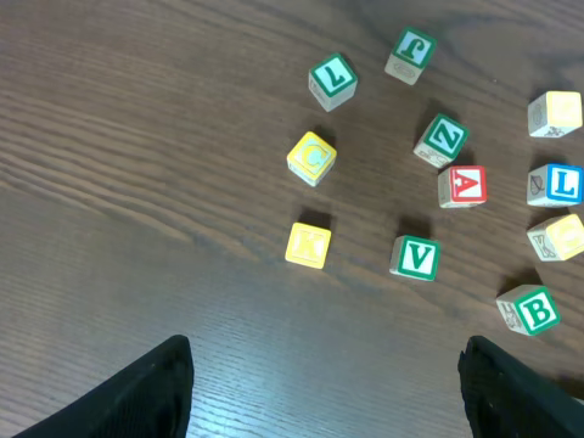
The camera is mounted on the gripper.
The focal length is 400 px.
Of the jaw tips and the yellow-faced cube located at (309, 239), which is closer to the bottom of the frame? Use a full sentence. The jaw tips are closer to the bottom edge than the yellow-faced cube located at (309, 239).
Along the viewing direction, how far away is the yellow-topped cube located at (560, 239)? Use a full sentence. In camera coordinates, the yellow-topped cube located at (560, 239) has a depth of 31.6cm.
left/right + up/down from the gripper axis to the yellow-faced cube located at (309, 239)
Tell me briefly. Move 1.1cm left and 7.6cm down.
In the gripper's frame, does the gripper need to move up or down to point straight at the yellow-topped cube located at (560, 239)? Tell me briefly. Move the gripper down.
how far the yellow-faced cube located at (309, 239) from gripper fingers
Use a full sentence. From the fingertips, the distance to the yellow-faced cube located at (309, 239) comes to 21.1cm.
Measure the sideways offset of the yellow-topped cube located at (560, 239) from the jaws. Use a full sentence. Measured left/right from the fingertips, the yellow-topped cube located at (560, 239) sits 19.0cm right.
